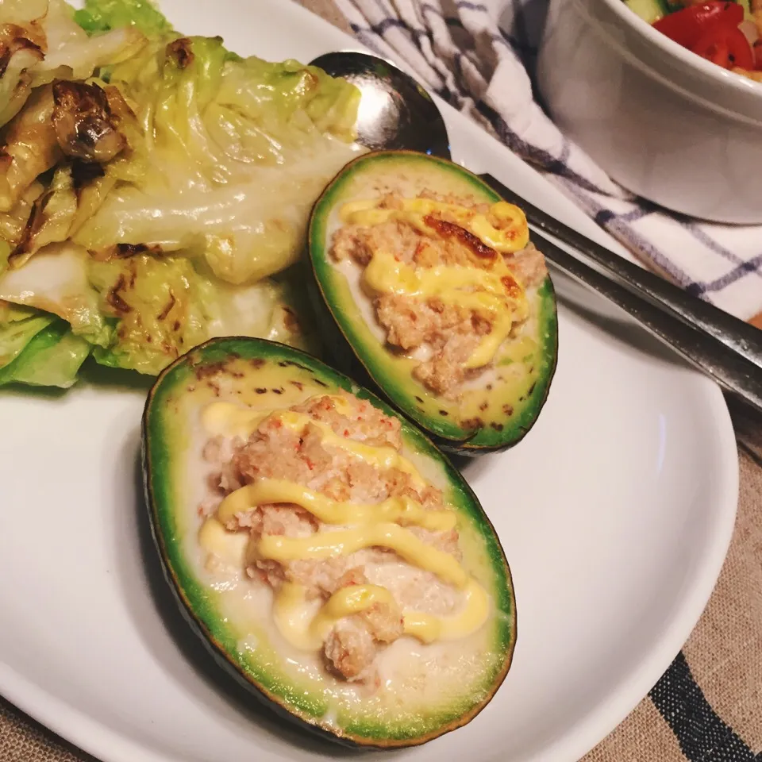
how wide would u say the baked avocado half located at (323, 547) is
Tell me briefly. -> Around 0.061 metres, I'd say.
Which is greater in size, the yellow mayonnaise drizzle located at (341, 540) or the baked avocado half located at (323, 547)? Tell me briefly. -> Looks like the baked avocado half.
